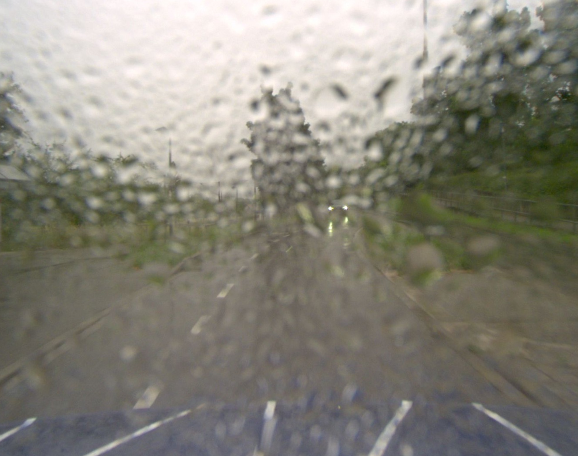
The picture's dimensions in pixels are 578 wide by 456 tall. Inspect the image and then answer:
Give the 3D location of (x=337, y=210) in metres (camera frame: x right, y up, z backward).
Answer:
(4.59, 1.79, -39.76)

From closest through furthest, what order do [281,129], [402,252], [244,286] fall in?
[244,286]
[402,252]
[281,129]

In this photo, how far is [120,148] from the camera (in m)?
28.6

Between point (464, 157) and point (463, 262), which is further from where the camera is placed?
point (464, 157)

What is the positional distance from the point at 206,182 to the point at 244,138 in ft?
77.9

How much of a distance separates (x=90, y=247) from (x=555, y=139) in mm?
32153

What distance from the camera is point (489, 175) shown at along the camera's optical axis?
27718mm

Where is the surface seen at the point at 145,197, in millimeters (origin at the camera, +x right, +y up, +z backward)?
(-9862, 2104, -26919)

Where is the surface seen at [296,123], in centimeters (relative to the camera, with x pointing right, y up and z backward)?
(45, 797, -3007)

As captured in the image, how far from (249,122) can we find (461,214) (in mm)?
16837

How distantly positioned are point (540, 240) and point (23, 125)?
18.7 m

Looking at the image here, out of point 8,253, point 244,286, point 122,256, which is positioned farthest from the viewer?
point 8,253

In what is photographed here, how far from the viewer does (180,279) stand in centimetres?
865

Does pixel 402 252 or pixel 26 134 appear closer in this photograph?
pixel 402 252

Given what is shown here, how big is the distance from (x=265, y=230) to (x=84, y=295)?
1205cm

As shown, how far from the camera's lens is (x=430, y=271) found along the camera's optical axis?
8.15 metres

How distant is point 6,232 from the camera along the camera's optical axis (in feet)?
50.8

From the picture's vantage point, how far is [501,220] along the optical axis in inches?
696

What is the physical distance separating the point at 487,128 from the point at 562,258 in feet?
61.4

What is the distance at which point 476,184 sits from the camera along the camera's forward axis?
29.9 meters

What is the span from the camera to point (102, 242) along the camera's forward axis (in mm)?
18269

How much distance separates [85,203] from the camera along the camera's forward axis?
26.1 m

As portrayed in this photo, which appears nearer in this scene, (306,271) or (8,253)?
(306,271)
